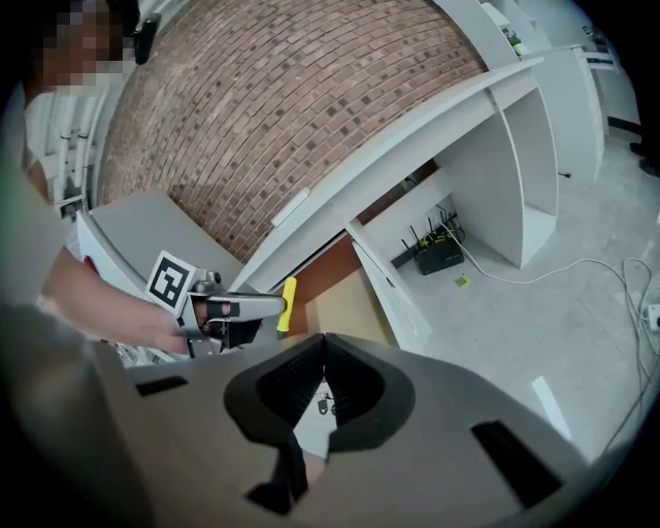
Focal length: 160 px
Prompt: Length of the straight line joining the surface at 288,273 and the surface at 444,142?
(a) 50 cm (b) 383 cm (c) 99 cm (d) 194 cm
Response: a

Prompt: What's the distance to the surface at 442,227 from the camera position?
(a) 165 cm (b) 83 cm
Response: b

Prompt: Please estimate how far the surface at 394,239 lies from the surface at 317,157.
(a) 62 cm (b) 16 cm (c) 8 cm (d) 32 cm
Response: a

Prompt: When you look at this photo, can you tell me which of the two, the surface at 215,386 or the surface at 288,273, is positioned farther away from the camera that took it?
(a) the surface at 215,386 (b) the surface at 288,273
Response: b

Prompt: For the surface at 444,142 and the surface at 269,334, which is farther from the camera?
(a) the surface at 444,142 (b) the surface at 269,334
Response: b

